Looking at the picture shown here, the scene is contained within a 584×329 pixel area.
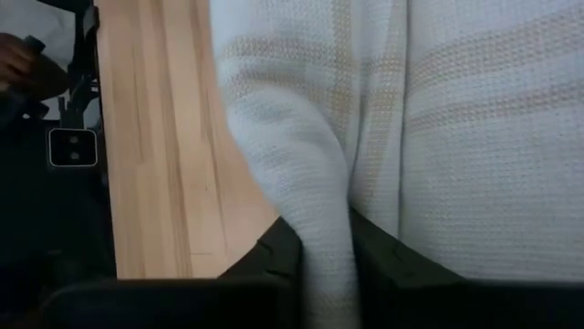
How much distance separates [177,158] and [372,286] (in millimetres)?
170

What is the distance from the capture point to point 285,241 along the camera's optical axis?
2.90 inches

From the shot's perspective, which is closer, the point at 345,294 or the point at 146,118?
the point at 345,294

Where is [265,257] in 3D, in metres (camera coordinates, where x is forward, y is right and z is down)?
(0.066, -0.006, 0.020)

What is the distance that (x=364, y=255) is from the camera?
2.86 inches

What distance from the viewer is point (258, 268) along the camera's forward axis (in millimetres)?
61

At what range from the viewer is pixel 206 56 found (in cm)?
17.1

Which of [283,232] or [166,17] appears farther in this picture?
[166,17]

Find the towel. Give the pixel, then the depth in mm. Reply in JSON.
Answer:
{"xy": [321, 183], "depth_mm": 86}

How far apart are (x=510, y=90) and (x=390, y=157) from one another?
37 mm

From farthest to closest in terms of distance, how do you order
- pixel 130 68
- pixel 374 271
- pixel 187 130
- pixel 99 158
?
pixel 99 158, pixel 130 68, pixel 187 130, pixel 374 271

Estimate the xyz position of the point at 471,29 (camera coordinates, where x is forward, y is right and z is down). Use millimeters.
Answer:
(80, 49, -37)

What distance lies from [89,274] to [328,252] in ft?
1.267

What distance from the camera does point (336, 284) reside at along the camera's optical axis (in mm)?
77

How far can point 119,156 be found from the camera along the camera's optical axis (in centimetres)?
28.7

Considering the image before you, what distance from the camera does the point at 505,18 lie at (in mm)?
75

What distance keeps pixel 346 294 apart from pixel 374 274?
0.58 inches

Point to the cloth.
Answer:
[474, 137]

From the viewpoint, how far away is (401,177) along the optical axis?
100 mm
